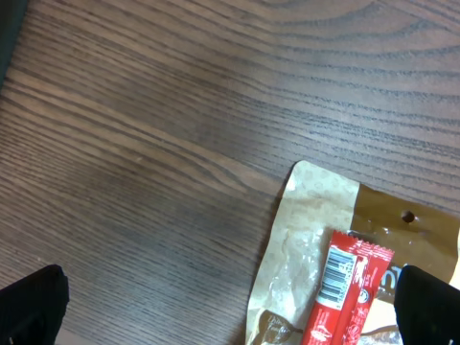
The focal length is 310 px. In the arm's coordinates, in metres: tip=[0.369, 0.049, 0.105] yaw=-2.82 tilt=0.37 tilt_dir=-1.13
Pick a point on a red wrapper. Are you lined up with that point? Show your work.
Red wrapper: pixel (340, 287)
Spot straight below the gripper: (234, 208)
Error right in the picture ≈ 0.061 m
Error up in the picture ≈ -0.036 m
Picture right, in the arm's axes = (cos(yaw), sin(yaw)) = (cos(-2.82), sin(-2.82)) = (-0.949, -0.316)
Picture up, in the arm's axes = (-sin(yaw), cos(yaw)) = (0.316, -0.949)
Move = error right · picture right + error up · picture up = 0.061 · (-0.949, -0.316) + (-0.036) · (0.316, -0.949) = (-0.069, 0.015) m
Goal = tip + move = (0.369, 0.049) + (-0.069, 0.015) = (0.300, 0.064) m
Distance to move = √((-0.069)² + 0.015²) = 0.071 m
Lined up (within 0.02 m)? 0.071 ≥ 0.02, so no
